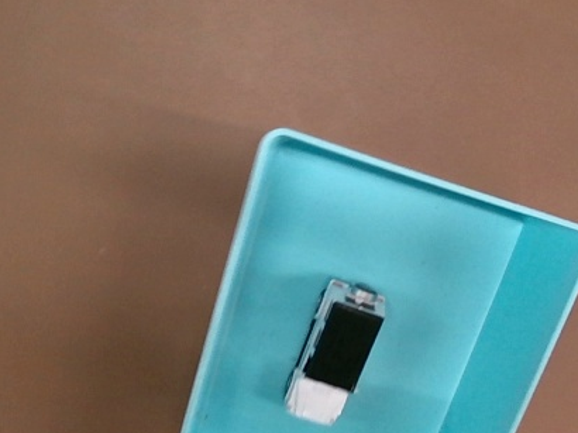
[request] What depth would a depth sensor at the camera report for the small white toy jeep located at (340,353)? A rough figure will do. Say it as you would aloud.
[reply] seventeen inches
[request] how much further is the point at (86,401) than the open cyan plastic bin located at (236,275) from the cam
A rough figure will do. Say it as you would aloud.
[reply] four inches
[request] Distance of the point at (570,26) from the lens? A rough figure will do. Say it as you would aloud.
[reply] seventeen inches
[request] How far away does the point at (191,358) sit from the point where this was shot? A rough figure will do. Say it as you would aloud.
[reply] nineteen inches
